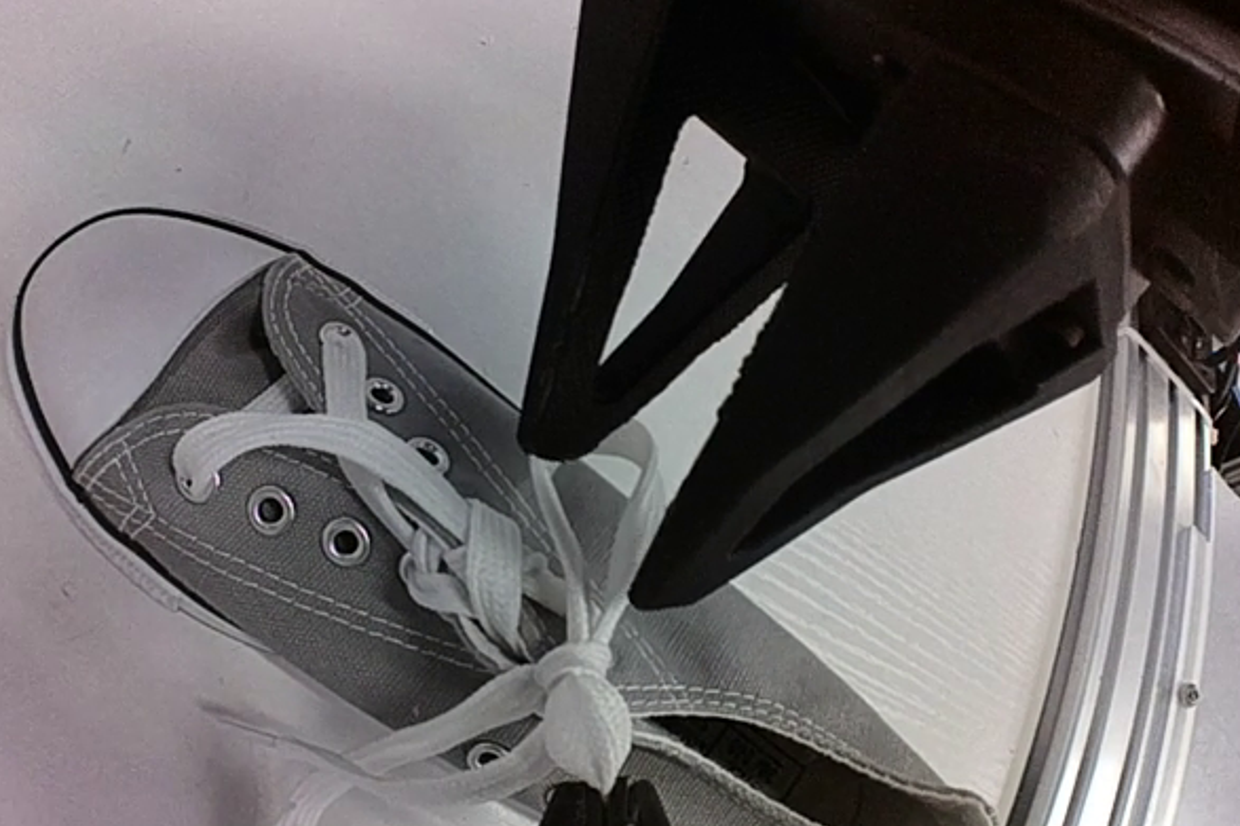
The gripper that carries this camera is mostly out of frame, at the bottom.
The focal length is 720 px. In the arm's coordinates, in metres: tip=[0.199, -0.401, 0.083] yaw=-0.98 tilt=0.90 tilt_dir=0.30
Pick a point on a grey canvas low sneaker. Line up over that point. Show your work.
Grey canvas low sneaker: pixel (256, 489)
Going straight down, the gripper lands at: (504, 771)
Error right in the image ≈ -0.059 m
Error up in the image ≈ 0.052 m
Image right, in the arm's axes = (cos(yaw), sin(yaw)) = (cos(-0.98), sin(-0.98)) = (0.557, -0.830)
Image up, in the arm's axes = (-sin(yaw), cos(yaw)) = (0.830, 0.557)
Move = error right * image right + error up * image up = -0.059 * (0.557, -0.830) + 0.052 * (0.830, 0.557) = (0.010, 0.078) m
Target = tip + move = (0.199, -0.401) + (0.010, 0.078) = (0.209, -0.323) m
Length of the move = sqrt(0.010^2 + 0.078^2) = 0.079 m
Lined up to begin with (within 0.02 m)? 0.079 >= 0.02, so no
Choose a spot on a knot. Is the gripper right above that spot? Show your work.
Knot: pixel (590, 736)
Going straight down, the gripper lands at: (504, 771)
Error right in the image ≈ -0.003 m
Error up in the image ≈ 0.010 m
Image right, in the arm's axes = (cos(yaw), sin(yaw)) = (cos(-0.98), sin(-0.98)) = (0.557, -0.830)
Image up, in the arm's axes = (-sin(yaw), cos(yaw)) = (0.830, 0.557)
Move = error right * image right + error up * image up = -0.003 * (0.557, -0.830) + 0.010 * (0.830, 0.557) = (0.007, 0.008) m
Target = tip + move = (0.199, -0.401) + (0.007, 0.008) = (0.206, -0.393) m
Length of the move = sqrt(0.007^2 + 0.008^2) = 0.011 m
Lined up (within 0.02 m)? 0.011 < 0.02, so yes
